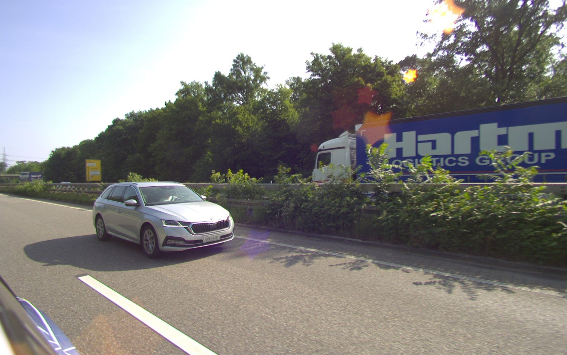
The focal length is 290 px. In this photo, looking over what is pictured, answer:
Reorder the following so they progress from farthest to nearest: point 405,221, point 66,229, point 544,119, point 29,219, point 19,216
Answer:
point 19,216 → point 29,219 → point 544,119 → point 66,229 → point 405,221

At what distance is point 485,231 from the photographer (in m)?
5.21

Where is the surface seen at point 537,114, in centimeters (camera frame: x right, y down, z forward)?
(891, -207, 1018)

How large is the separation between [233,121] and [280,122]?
328 inches

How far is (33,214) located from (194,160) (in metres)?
50.0

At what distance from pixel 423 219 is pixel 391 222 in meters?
0.72

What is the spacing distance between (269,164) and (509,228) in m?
43.1

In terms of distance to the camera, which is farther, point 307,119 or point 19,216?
point 307,119

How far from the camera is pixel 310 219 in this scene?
7.52 metres

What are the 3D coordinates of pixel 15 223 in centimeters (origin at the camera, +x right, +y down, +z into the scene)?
(-1013, 175, 1132)

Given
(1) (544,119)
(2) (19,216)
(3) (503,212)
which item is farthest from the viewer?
(2) (19,216)

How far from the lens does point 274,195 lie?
8.70 meters

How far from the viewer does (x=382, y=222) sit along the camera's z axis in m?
6.60

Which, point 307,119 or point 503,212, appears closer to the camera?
point 503,212

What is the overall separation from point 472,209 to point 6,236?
11.7 m

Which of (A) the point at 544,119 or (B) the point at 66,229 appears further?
(A) the point at 544,119

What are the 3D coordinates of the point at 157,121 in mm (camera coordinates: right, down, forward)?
(-33091, -14592, 79923)

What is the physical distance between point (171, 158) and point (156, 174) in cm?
1685

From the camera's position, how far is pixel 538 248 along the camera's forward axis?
4.63 m

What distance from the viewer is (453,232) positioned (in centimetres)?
536

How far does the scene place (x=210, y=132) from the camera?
61.1m

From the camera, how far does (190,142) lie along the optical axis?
6487 centimetres

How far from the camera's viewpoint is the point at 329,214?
7375mm
